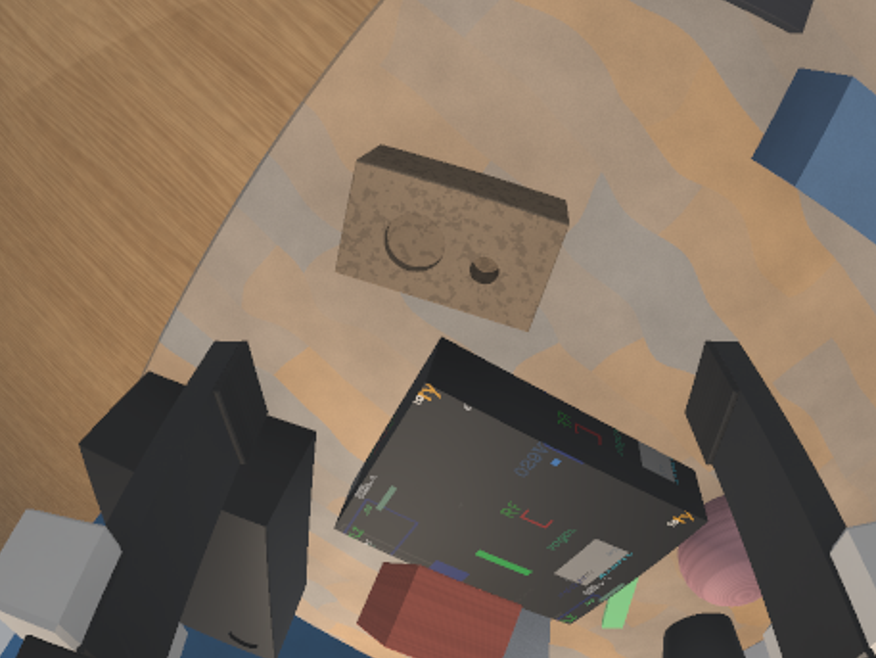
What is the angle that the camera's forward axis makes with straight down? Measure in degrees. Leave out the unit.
31
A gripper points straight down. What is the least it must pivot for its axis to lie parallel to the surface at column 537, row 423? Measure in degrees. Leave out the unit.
0
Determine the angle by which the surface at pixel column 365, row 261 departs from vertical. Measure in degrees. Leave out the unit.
90
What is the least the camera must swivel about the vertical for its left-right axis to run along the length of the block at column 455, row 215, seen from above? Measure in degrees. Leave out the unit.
14
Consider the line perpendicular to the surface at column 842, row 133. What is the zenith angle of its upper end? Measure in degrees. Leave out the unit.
0
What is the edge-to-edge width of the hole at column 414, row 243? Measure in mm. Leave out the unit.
20
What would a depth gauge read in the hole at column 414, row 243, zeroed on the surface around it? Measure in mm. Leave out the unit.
4
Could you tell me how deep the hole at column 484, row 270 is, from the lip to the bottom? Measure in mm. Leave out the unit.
10
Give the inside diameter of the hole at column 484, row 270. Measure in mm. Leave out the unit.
10
